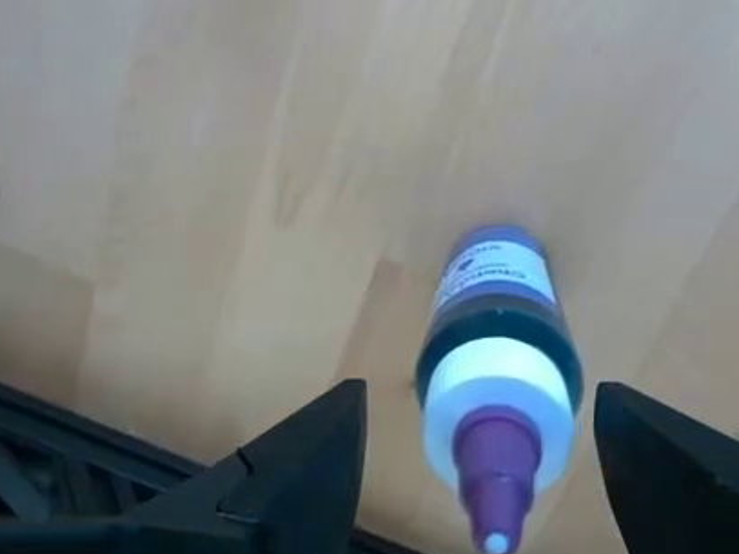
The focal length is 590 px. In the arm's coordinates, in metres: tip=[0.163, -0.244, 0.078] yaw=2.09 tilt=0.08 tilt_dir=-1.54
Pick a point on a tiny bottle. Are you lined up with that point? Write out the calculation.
Tiny bottle: pixel (502, 342)
Spot straight below the gripper: (479, 406)
Offset right in the picture ≈ 0.004 m
Offset up in the picture ≈ 0.011 m
Picture right, in the arm's axes = (cos(yaw), sin(yaw)) = (cos(2.09), sin(2.09)) = (-0.496, 0.868)
Picture up, in the arm's axes = (-sin(yaw), cos(yaw)) = (-0.868, -0.496)
Move = offset right × picture right + offset up × picture up = 0.004 × (-0.496, 0.868) + 0.011 × (-0.868, -0.496) = (-0.012, -0.002) m
Target = tip + move = (0.163, -0.244) + (-0.012, -0.002) = (0.151, -0.246) m
Distance to move = √((-0.012)² + (-0.002)²) = 0.012 m
Lined up (within 0.02 m)? 0.012 < 0.02, so yes
